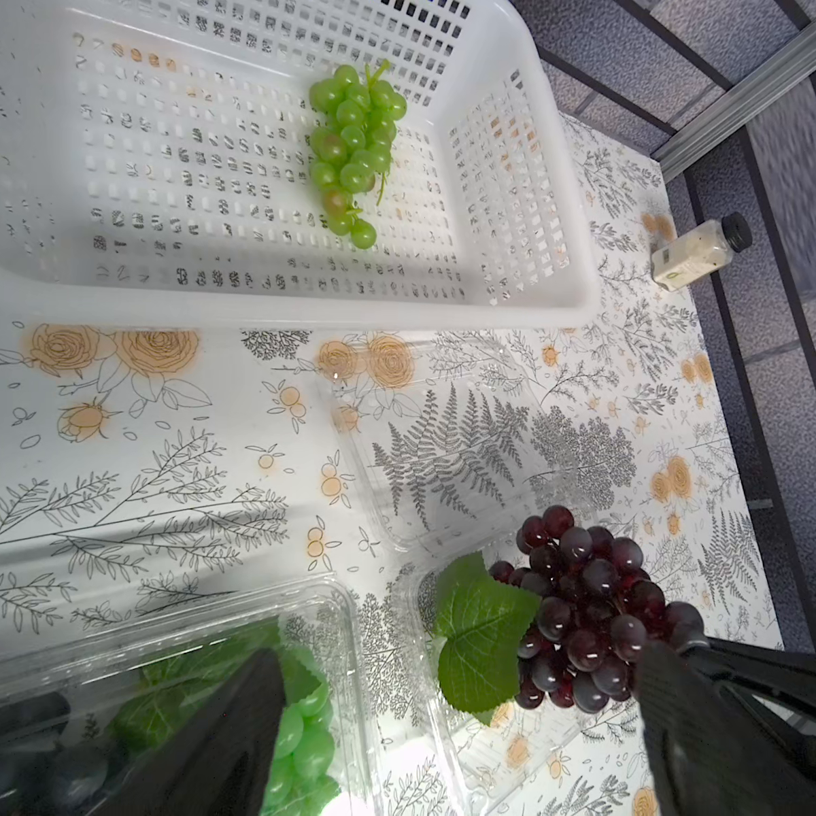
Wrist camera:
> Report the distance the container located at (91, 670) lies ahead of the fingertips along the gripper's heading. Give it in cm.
Around 7.6 cm forward.
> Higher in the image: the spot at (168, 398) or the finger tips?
The spot at (168, 398) is higher in the image.
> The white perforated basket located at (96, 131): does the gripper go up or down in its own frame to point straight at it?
Move the gripper up.
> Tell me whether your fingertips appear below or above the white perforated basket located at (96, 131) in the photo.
The fingertips appear below the white perforated basket located at (96, 131) in the photo.
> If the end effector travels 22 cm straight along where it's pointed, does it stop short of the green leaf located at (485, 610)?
no
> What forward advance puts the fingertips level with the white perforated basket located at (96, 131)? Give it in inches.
Roughly 9.6 in ahead of the tips.
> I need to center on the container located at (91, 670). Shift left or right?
From what I can see, left.
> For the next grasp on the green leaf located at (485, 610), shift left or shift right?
Right.
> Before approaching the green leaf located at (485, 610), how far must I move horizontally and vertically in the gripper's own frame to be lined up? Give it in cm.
The gripper should go 1.8 cm right and 12.3 cm down.
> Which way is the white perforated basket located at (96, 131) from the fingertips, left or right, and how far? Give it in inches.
8.2 in left, more or less.
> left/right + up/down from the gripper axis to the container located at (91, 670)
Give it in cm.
The alignment correction needed for the container located at (91, 670) in gripper coordinates is 16.9 cm left and 11.1 cm down.
